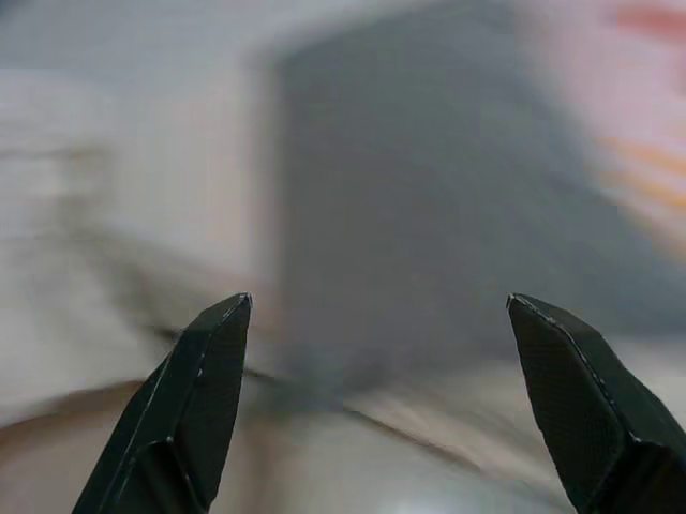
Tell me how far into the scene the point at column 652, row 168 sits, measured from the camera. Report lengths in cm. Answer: ~28.6 centimeters
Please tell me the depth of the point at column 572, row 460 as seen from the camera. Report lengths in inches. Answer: ~3.2 inches
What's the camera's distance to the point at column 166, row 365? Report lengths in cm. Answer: ~8.1 centimeters
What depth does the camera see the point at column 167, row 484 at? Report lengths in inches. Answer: ~2.7 inches
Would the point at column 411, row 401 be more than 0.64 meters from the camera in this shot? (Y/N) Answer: N
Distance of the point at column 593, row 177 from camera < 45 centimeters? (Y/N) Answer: Y
